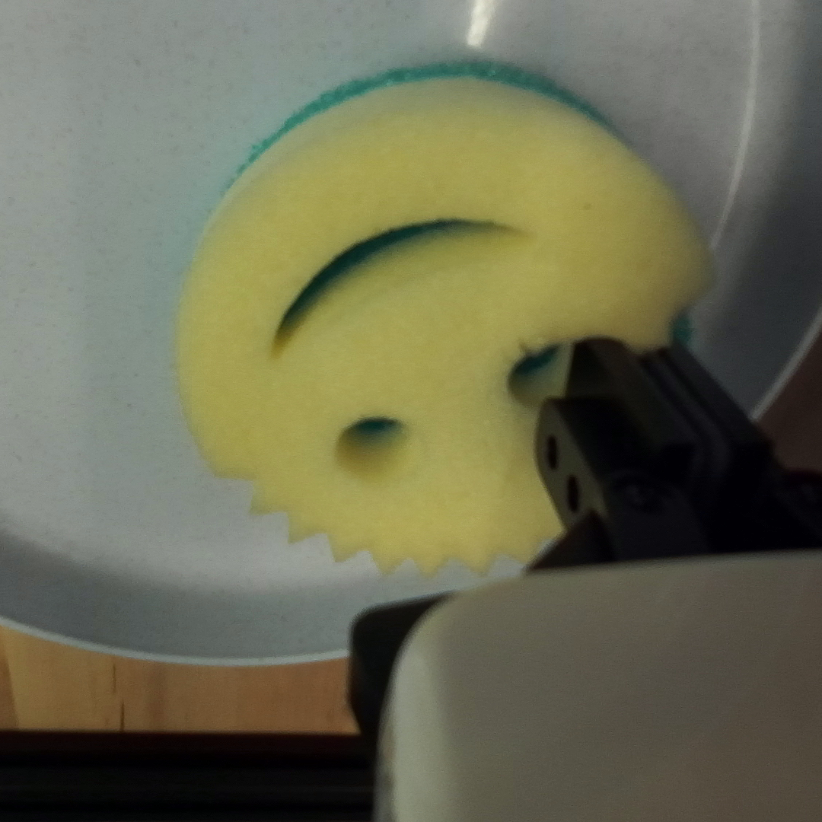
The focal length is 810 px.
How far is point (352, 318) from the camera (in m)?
0.145
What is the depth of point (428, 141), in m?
0.130
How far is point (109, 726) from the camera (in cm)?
26.7
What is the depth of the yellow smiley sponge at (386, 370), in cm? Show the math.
True span ~ 9.6 cm
Edges: (289, 532), (551, 98)
Apparent span = sqrt((551 - 289)**2 + (532 - 98)**2) = 507 px
Depth = focal length * true span / apparent span = 810 * 9.6 / 507 = 15.3 cm
